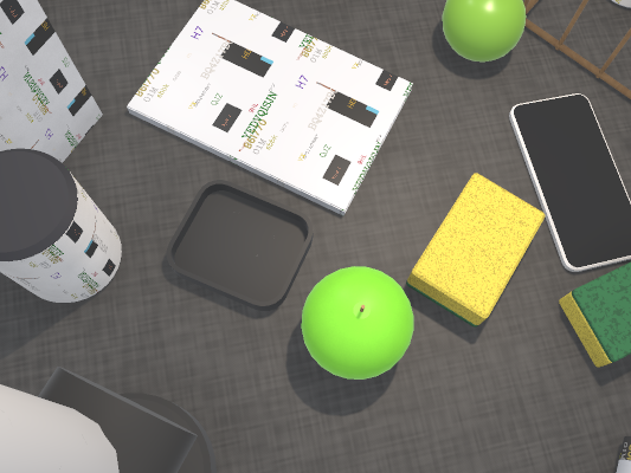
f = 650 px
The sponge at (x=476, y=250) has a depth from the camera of 483 mm.
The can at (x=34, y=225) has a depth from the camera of 405 mm.
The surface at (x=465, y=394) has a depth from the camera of 480 mm.
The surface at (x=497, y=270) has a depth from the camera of 478 mm.
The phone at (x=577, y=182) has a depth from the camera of 532 mm.
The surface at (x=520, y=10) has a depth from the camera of 532 mm.
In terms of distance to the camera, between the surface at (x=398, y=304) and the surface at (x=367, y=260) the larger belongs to the surface at (x=367, y=260).
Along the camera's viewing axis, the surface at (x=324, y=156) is 534 mm out.
